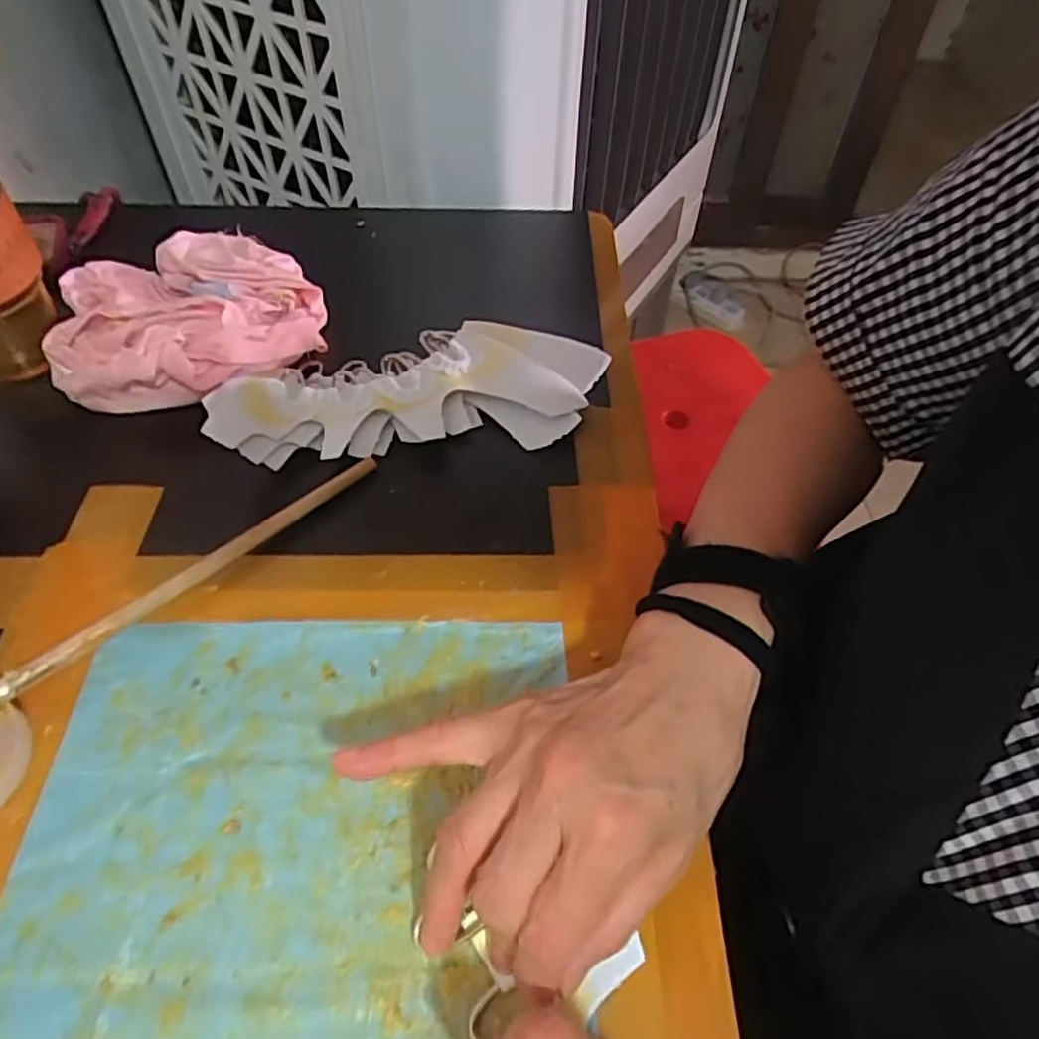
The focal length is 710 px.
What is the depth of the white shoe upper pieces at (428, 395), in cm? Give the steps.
Edges: (203, 403), (606, 371)
Real span ≈ 25.1 cm
Span in pixels = √((606 − 203)² + (403 − 371)²) = 404 px
Depth = focal length × real span ÷ span in pixels = 710 × 25.1 ÷ 404 = 44.1 cm
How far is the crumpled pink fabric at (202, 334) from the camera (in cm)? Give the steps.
Edges: (51, 382), (319, 287)
Real span ≈ 19.2 cm
Span in pixels = √((319 − 51)² + (382 − 287)²) = 284 px
Depth = focal length × real span ÷ span in pixels = 710 × 19.2 ÷ 284 = 48.0 cm
